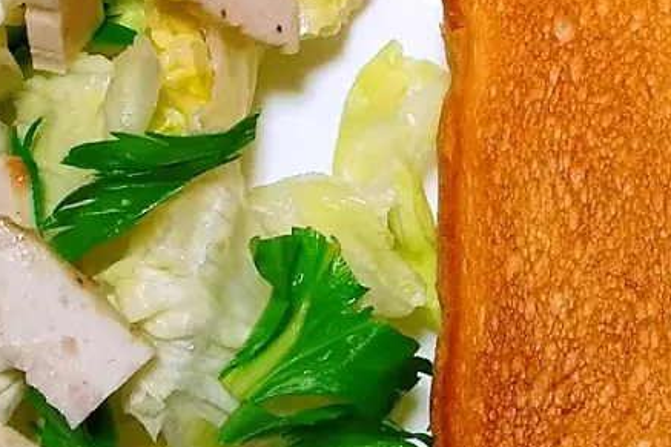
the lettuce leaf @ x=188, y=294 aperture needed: 0.029 m
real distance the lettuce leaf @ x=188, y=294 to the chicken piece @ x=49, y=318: 0.024 m
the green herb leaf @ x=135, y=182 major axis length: 0.042 m
